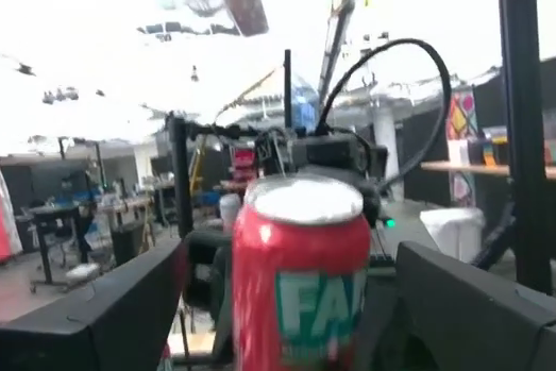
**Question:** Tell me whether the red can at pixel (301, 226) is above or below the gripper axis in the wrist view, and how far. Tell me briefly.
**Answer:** Just 1.0 cm up.

